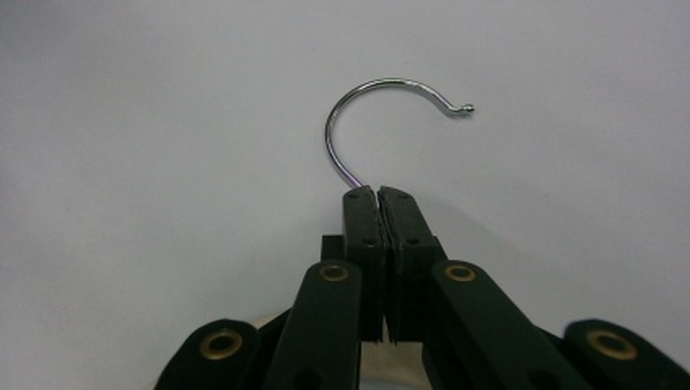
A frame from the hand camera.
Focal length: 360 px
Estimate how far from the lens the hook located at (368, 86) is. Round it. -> 13 cm
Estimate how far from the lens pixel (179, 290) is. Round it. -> 11 cm
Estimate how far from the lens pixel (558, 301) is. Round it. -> 10 cm
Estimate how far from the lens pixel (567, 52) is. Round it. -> 13 cm
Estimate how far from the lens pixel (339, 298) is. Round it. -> 6 cm
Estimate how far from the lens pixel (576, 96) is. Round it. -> 13 cm
